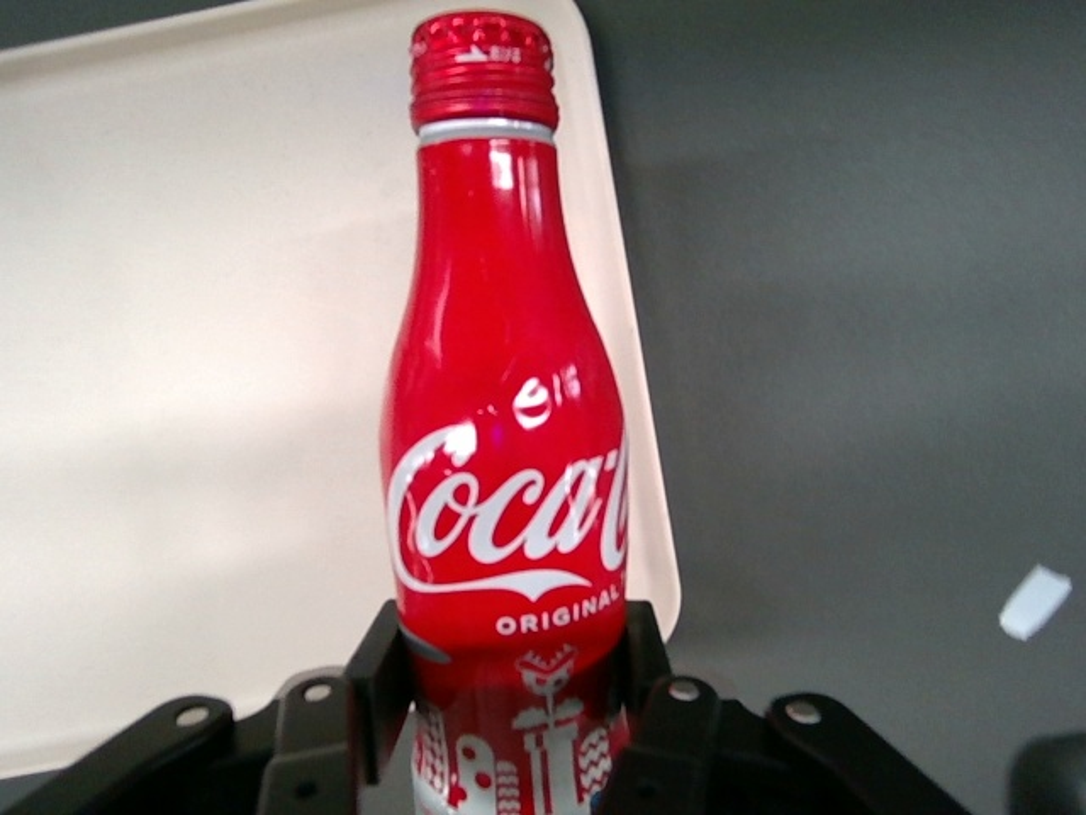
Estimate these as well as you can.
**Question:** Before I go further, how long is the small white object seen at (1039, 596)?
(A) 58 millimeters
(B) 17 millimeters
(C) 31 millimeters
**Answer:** C

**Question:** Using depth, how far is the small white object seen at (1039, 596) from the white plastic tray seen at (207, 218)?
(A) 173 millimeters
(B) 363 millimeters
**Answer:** B

